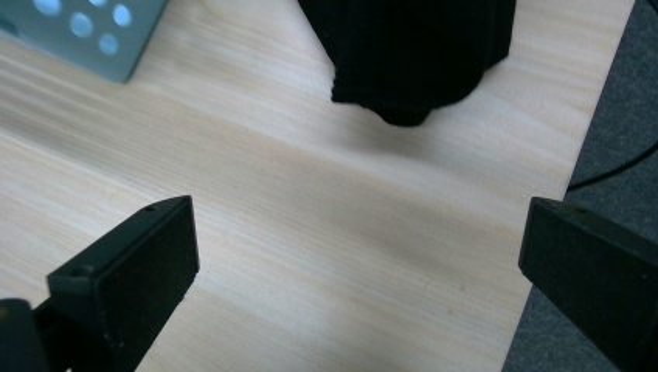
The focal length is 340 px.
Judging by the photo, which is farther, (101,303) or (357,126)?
(357,126)

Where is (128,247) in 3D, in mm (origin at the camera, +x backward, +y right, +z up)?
(-63, -38, -12)

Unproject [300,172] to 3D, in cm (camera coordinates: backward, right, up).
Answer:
(-16.3, -1.4, 0.6)

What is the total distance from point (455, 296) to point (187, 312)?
12.7cm

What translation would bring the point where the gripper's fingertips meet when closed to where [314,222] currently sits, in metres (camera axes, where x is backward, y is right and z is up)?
(-0.048, -0.016, -0.011)

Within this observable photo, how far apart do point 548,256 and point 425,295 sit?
76mm

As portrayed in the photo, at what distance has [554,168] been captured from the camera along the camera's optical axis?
14.9 cm

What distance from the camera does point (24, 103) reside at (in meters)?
0.188

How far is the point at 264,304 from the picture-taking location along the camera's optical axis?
15.9cm

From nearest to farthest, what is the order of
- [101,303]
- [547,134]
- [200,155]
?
[101,303]
[547,134]
[200,155]

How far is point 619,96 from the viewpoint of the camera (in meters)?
0.745

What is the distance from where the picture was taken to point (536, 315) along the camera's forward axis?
2.591 ft

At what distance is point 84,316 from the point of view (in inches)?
2.17

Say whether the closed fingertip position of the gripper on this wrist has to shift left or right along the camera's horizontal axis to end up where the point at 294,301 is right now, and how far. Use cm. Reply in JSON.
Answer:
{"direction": "left", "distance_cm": 2.5}

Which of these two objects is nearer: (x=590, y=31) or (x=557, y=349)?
(x=590, y=31)

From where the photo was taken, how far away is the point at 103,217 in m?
0.175

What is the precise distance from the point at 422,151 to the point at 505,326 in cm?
8.5

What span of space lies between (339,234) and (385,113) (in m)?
0.061

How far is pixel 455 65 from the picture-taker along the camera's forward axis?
0.502 ft

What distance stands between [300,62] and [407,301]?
4.93 inches

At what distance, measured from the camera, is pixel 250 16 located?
17.5 cm

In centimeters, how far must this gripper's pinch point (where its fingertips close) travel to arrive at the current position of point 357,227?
4.7

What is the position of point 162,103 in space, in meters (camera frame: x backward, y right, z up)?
(-0.176, -0.087, 0.043)

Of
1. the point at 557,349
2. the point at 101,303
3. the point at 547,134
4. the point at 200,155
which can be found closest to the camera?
the point at 101,303

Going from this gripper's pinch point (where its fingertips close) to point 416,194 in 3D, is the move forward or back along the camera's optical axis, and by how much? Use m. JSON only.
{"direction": "forward", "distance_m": 0.043}

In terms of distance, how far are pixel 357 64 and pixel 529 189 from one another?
95mm

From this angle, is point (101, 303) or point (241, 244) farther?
point (241, 244)
